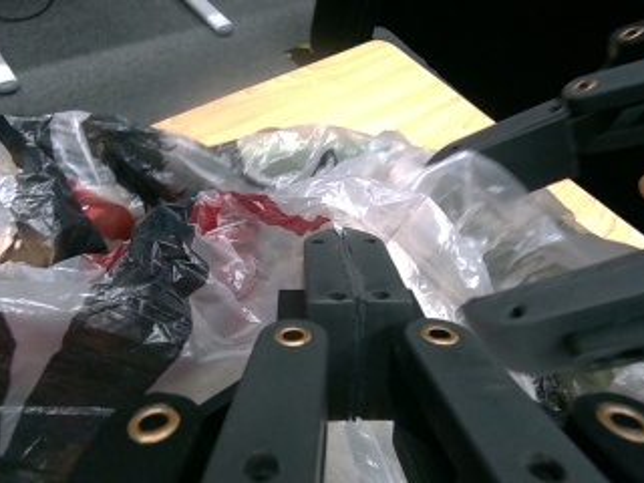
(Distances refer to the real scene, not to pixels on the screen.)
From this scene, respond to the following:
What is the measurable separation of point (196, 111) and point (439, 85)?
0.303m

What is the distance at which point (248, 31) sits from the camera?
5.307ft

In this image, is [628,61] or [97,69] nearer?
[628,61]

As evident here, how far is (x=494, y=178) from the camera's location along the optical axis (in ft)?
0.391

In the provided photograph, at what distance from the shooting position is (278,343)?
67 millimetres

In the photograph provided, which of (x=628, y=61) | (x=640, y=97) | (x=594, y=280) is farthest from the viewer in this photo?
(x=628, y=61)

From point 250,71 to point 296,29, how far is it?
33.8 centimetres

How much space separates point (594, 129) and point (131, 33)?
1.711 meters

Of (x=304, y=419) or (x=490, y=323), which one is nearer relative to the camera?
(x=304, y=419)

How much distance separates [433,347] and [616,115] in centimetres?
8.0

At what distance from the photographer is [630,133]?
107mm

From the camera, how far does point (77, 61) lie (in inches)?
53.37

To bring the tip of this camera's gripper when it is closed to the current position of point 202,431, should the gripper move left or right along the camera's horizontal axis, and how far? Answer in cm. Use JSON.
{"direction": "left", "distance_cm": 1.8}

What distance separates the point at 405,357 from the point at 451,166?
0.065 metres

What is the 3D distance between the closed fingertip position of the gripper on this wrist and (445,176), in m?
0.040

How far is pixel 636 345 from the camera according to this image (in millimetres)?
80

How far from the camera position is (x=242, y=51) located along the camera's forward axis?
60.79 inches

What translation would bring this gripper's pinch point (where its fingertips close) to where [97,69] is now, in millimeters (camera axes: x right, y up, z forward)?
(-723, 560, 1240)

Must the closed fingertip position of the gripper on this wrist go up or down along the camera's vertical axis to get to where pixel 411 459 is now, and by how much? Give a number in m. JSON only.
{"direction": "down", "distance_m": 0.029}

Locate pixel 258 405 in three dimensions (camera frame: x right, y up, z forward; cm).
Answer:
(-0.8, -2.1, 5.5)

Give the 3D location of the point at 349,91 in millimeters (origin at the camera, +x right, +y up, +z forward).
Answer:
(31, 174, 509)

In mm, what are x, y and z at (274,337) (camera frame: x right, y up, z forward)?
(-8, -15, 69)

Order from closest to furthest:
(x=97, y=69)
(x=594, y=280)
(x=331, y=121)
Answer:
1. (x=594, y=280)
2. (x=331, y=121)
3. (x=97, y=69)

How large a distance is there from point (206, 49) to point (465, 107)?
1247 millimetres

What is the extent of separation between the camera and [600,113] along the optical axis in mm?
107

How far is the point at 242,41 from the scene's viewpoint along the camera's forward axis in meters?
1.574

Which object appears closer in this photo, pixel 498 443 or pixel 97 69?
pixel 498 443
